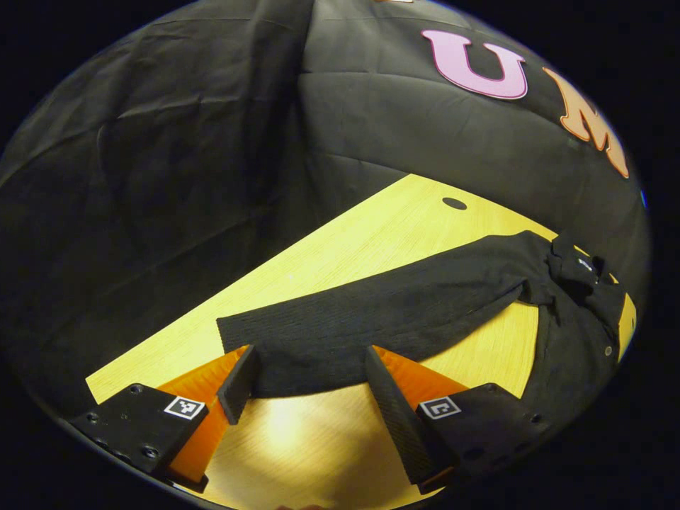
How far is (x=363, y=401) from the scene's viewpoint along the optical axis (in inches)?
4.55

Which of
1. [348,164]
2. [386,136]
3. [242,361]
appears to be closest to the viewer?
[242,361]

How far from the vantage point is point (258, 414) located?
0.324 ft

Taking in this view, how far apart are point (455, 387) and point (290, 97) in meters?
0.823

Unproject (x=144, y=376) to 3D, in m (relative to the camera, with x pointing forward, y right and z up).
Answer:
(0.093, -0.140, -0.104)

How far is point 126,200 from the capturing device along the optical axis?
10.09 inches

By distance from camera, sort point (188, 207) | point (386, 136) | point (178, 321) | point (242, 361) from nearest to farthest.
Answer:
point (242, 361) → point (178, 321) → point (188, 207) → point (386, 136)

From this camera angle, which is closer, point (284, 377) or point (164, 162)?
point (284, 377)

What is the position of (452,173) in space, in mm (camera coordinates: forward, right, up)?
(556, 335, 263)

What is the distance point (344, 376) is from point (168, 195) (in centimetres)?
46.2

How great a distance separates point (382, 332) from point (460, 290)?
10.2 centimetres

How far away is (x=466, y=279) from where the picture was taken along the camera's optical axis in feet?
0.706

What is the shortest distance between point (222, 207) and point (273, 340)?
45.1cm

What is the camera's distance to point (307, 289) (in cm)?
19.3

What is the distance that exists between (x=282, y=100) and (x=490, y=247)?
687 millimetres

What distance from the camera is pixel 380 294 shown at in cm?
19.3

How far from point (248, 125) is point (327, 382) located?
605 millimetres

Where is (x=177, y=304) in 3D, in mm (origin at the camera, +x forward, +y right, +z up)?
(425, -387, -138)

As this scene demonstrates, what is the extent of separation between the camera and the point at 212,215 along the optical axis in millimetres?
457

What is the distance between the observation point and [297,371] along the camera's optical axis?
129 mm

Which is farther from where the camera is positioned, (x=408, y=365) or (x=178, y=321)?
(x=178, y=321)

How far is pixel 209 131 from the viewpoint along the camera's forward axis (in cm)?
35.9

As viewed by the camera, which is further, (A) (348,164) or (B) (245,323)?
(A) (348,164)
